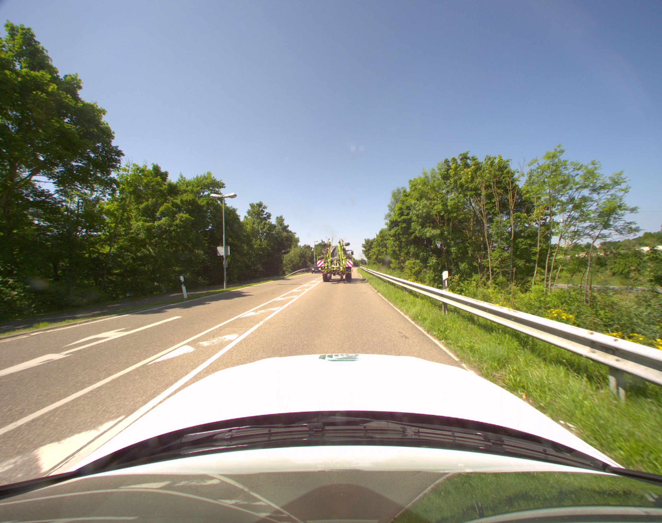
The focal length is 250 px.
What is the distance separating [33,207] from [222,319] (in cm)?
1219

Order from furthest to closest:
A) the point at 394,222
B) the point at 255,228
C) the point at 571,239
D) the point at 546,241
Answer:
the point at 255,228
the point at 394,222
the point at 546,241
the point at 571,239

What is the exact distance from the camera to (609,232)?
10408 mm

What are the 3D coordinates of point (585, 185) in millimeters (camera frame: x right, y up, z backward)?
(10066, 2963, -9979)

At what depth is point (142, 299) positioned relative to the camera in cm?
1426

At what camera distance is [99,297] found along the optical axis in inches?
564

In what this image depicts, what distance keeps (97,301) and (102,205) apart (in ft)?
25.1

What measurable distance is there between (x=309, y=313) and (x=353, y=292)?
5197mm

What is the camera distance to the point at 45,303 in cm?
1081

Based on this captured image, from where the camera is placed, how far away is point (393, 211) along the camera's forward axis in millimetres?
22481

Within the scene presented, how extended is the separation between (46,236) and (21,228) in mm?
966

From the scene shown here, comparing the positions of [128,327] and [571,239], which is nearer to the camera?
[128,327]

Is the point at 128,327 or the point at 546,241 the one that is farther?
the point at 546,241

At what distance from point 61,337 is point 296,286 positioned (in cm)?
1143

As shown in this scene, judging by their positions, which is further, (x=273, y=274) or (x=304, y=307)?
(x=273, y=274)

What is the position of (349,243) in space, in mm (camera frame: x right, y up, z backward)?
(971, 1170, -17937)

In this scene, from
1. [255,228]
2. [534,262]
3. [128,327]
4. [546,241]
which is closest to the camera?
[128,327]

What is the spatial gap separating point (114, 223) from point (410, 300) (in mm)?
17602

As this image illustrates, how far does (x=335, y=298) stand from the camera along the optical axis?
1014 cm

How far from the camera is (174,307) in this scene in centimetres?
864

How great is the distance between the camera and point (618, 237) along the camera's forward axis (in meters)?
10.6

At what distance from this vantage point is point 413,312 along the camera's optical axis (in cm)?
655

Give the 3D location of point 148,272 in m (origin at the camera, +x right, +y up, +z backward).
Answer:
(-12.57, -0.80, -16.63)
